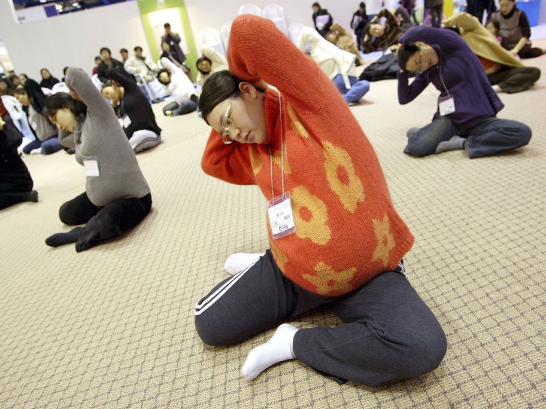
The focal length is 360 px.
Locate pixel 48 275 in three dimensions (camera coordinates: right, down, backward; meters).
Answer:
(-1.05, 0.33, -1.65)

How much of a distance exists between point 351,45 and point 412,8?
7.55 ft

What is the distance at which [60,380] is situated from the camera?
3.48 ft

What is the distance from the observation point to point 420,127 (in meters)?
2.49

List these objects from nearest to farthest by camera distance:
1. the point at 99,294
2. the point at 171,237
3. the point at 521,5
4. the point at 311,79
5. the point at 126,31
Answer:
the point at 311,79 < the point at 99,294 < the point at 171,237 < the point at 521,5 < the point at 126,31

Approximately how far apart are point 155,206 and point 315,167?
1559 mm

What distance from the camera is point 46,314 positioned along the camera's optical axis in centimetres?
138

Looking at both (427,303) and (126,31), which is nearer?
(427,303)

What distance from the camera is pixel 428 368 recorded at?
76 cm

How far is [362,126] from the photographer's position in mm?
2777

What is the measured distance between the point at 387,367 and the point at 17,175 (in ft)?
9.65

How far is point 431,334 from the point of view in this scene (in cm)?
77

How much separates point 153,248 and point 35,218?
1.27m

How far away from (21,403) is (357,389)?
95 cm

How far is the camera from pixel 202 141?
336 cm

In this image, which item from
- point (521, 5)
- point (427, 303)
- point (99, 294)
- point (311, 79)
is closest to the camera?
point (311, 79)

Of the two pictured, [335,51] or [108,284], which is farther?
[335,51]

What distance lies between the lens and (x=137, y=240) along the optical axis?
5.88 feet

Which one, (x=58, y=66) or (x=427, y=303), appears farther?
(x=58, y=66)

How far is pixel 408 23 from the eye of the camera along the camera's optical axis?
5886mm

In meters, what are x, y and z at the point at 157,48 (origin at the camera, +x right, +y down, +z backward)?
(-2.68, -3.63, -8.22)

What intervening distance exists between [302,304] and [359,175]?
43 cm

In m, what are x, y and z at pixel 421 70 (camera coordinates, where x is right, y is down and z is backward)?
(0.80, -0.73, -1.94)
